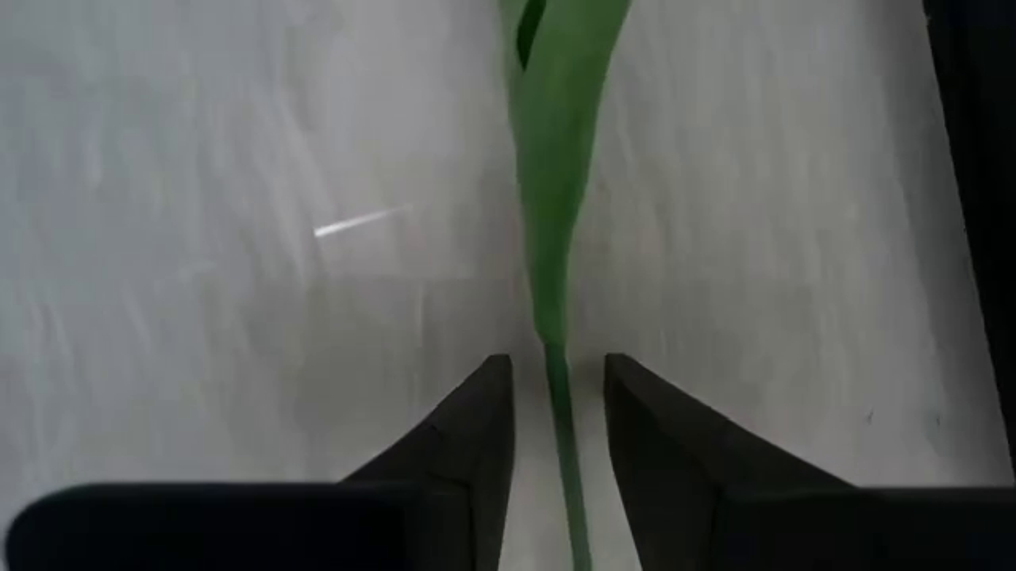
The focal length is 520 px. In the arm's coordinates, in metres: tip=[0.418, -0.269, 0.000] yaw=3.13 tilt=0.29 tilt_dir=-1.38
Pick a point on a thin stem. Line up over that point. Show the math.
Thin stem: pixel (559, 429)
Where the gripper would land: (563, 376)
Gap right in the image ≈ 0.000 m
Gap up in the image ≈ -0.011 m
Image right, in the arm's axes = (cos(yaw), sin(yaw)) = (cos(3.13), sin(3.13)) = (-1.000, 0.012)
Image up, in the arm's axes = (-sin(yaw), cos(yaw)) = (-0.012, -1.000)
Move = gap right · image right + gap up · image up = 0.000 · (-1.000, 0.012) + (-0.011) · (-0.012, -1.000) = (0.000, 0.011) m
Goal = tip + move = (0.418, -0.269) + (0.000, 0.011) = (0.418, -0.258) m
Length of the move = √(0.000² + 0.011²) = 0.011 m
Lined up before the move (within 0.02 m)? 0.011 < 0.02, so yes
